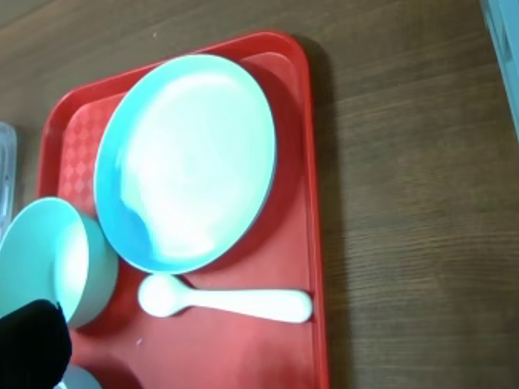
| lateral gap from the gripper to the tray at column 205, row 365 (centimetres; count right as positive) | -7 |
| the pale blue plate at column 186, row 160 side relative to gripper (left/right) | left |
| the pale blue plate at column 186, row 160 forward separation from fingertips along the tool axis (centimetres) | 31 |
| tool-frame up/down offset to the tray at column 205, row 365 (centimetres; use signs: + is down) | 23 |
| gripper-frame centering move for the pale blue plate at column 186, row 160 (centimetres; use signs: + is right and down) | -10, 12 |
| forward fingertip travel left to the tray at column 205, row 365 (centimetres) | 20 |
